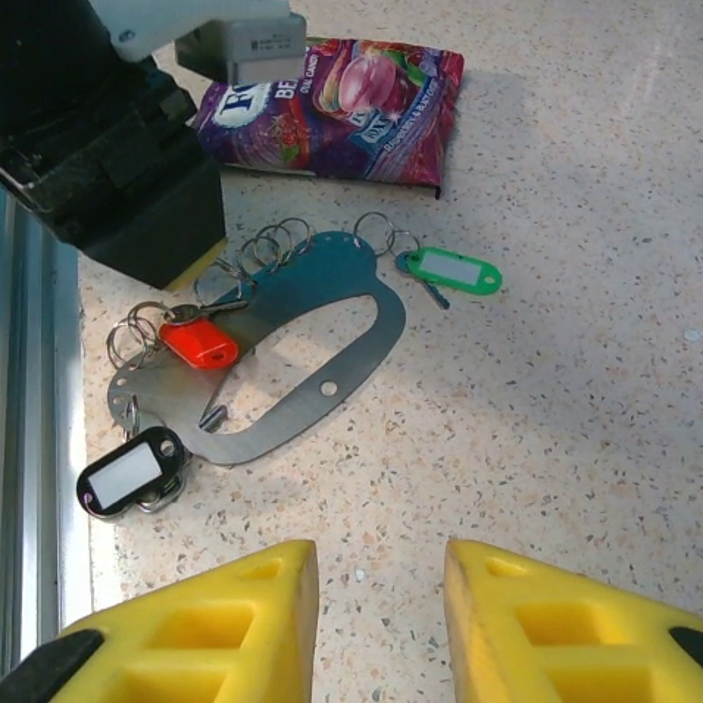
### If the purple snack packet at (341, 103) and the green tag at (453, 271) traded places in a tray, with the green tag at (453, 271) moving to where the purple snack packet at (341, 103) is, which way in the image would the green tag at (453, 271) move, right or left?
A. right
B. left
B

### Coming at the purple snack packet at (341, 103) from the side opposite the black tag at (131, 471): is that the left or right in the camera image?
A. left
B. right
B

### To hide the red key at (200, 343), which half of the photo should you cover, the right or left?
A. left
B. right
A

### Does reaching the purple snack packet at (341, 103) with the camera take a longer move than reaching the black tag at (131, 471)?
A. yes
B. no
A

### Sliding the black tag at (131, 471) straight sideways out of the frame, which way is the longer trip, left or right?
A. left
B. right
B

